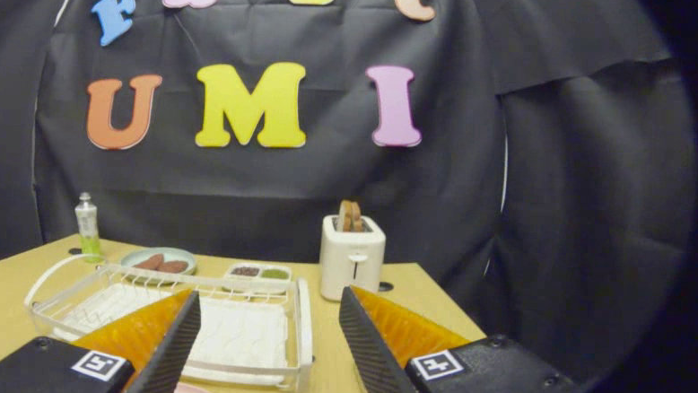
In the real scene, the greenish dish at 159,260 and the small white tray at 257,273 are separated by 26.4cm, point to point.
The small white tray at 257,273 lies at roughly 65.9cm from the camera.
From where the picture was taken, the greenish dish at 159,260 is about 60.7cm away.
Between point 160,144 and point 449,44, the one more in the foreground is point 160,144.
